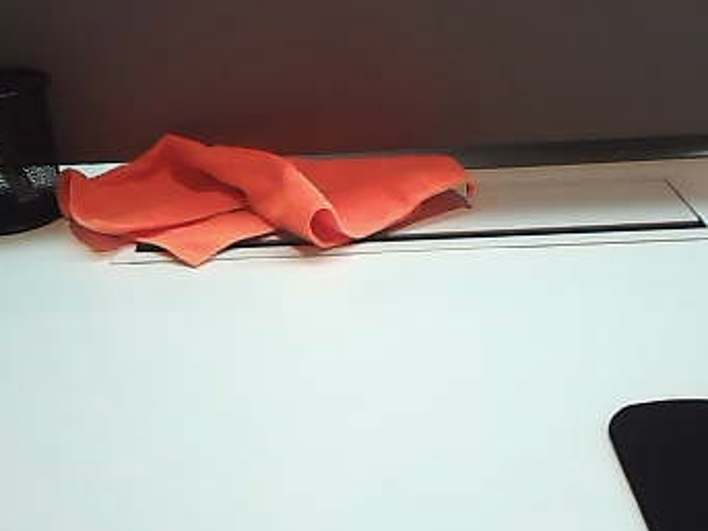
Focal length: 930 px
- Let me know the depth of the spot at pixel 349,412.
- 43.5 centimeters
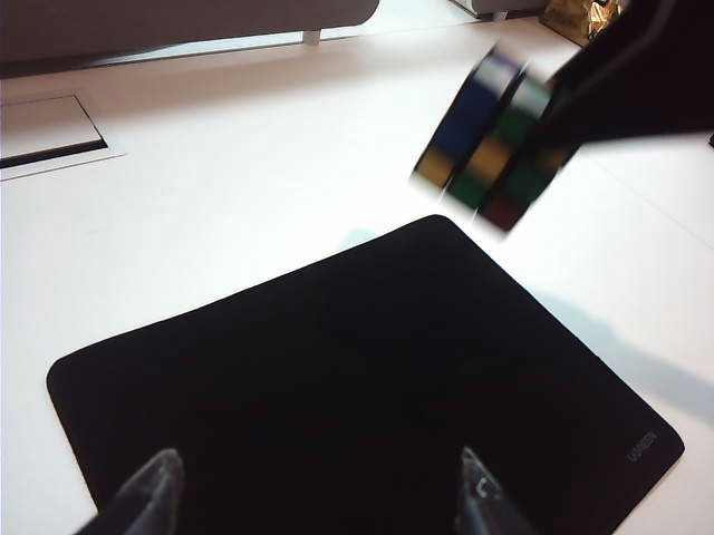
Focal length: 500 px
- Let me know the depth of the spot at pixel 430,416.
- 35.4 centimeters
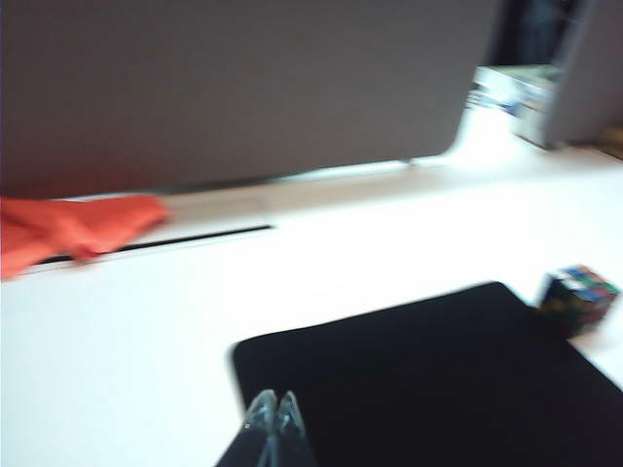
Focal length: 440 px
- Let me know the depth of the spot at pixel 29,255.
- 54.7 centimeters
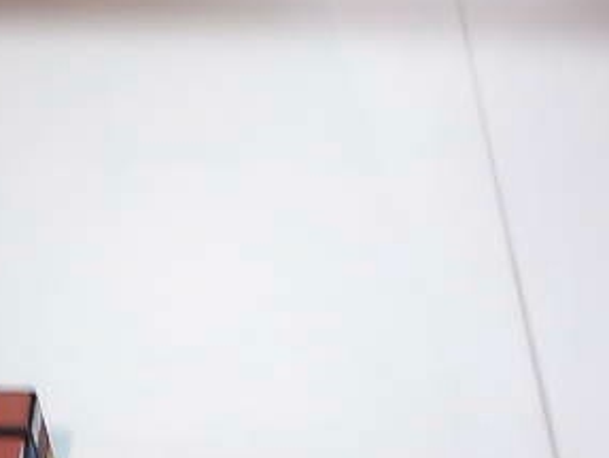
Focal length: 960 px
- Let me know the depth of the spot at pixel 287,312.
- 45.4 centimeters
